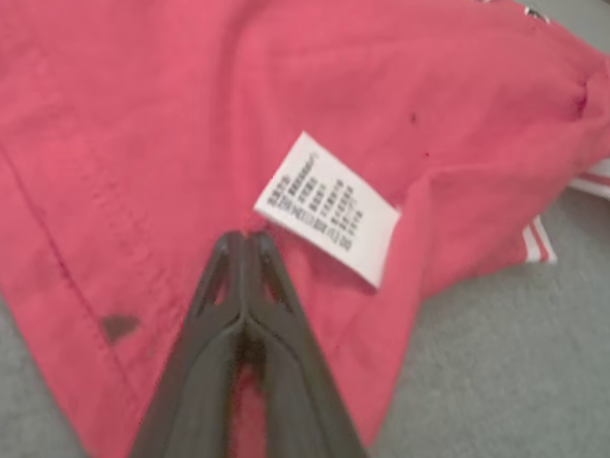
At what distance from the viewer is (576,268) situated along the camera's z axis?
19.1 cm

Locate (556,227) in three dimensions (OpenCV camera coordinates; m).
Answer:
(0.099, -0.001, 0.195)

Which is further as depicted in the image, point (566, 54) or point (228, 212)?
point (566, 54)

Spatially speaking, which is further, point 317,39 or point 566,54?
point 566,54

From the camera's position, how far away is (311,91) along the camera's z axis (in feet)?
0.416

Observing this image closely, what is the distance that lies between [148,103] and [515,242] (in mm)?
119

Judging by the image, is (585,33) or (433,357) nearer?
(433,357)

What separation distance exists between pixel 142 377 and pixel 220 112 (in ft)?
0.213

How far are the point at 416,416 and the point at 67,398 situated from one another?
3.39 inches

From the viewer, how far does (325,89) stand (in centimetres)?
12.9

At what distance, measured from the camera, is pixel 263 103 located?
11.8 cm

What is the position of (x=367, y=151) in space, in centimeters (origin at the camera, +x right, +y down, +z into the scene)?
(1.8, -2.2, 13.3)

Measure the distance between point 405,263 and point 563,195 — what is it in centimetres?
12.2

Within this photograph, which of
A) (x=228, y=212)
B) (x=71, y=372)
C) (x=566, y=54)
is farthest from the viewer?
(x=566, y=54)

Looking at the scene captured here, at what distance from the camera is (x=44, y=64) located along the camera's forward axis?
96mm

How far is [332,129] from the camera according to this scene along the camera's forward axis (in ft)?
0.424

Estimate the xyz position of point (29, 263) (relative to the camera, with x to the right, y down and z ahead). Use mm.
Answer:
(-55, 7, 86)

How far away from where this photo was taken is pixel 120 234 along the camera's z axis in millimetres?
95

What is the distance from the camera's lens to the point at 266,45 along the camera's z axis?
0.123 m

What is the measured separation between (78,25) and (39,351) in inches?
2.93

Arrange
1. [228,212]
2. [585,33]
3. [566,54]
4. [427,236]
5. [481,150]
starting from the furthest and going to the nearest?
[585,33], [566,54], [481,150], [427,236], [228,212]

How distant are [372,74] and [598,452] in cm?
14.0

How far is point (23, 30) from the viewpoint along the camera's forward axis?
0.095 metres
